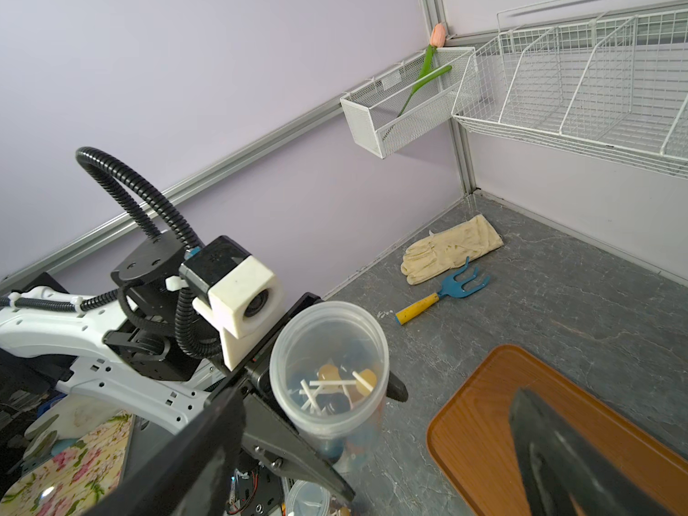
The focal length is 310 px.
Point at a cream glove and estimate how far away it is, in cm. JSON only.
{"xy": [434, 255], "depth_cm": 76.3}
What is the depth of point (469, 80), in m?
0.625
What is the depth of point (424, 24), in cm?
72.7
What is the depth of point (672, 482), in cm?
36.0
